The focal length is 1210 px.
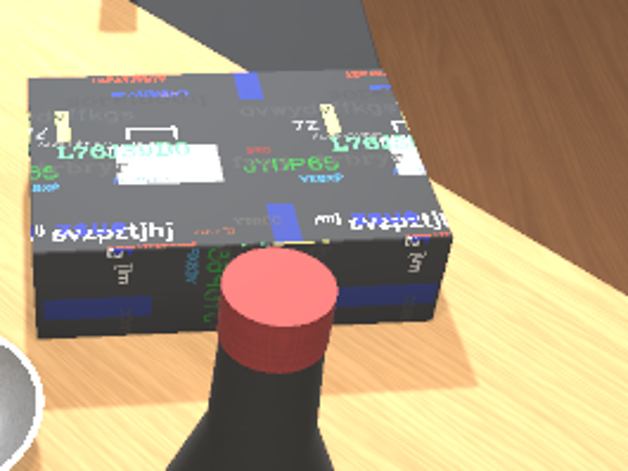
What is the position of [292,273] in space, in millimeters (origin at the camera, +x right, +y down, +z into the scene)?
(-6, 10, 317)

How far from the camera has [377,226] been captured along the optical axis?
611 mm

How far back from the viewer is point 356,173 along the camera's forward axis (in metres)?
0.64

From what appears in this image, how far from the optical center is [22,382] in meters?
0.56

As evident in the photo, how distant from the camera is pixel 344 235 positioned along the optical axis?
0.60m

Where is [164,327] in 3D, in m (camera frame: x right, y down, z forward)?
(-0.076, 0.047, 0.615)

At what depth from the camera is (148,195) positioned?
0.61m

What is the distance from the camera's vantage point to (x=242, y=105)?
680 mm

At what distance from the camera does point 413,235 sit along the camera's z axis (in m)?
0.61

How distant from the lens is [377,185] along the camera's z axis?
2.087ft

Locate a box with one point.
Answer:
(221,192)
